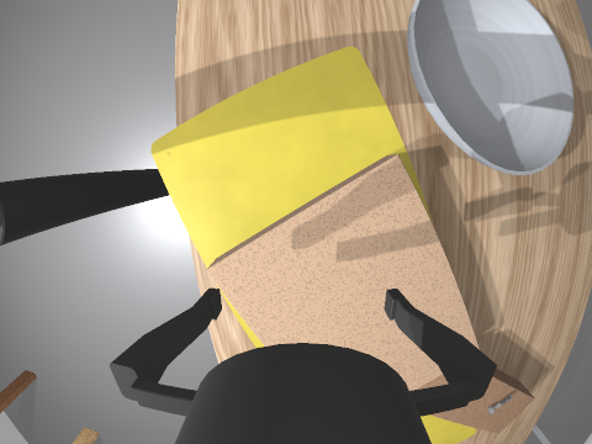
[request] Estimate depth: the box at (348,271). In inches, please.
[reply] 8.5 inches, roughly.
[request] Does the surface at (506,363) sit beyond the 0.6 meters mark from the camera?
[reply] No.
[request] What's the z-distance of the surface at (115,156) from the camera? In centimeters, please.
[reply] I'd say 108.5 centimeters.
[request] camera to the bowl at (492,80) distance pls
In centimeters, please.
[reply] Somewhere near 20.7 centimeters.
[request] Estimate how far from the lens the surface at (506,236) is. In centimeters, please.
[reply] Roughly 24.1 centimeters from the viewpoint.
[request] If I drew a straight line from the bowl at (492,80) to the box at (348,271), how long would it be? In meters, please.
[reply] 0.238 meters
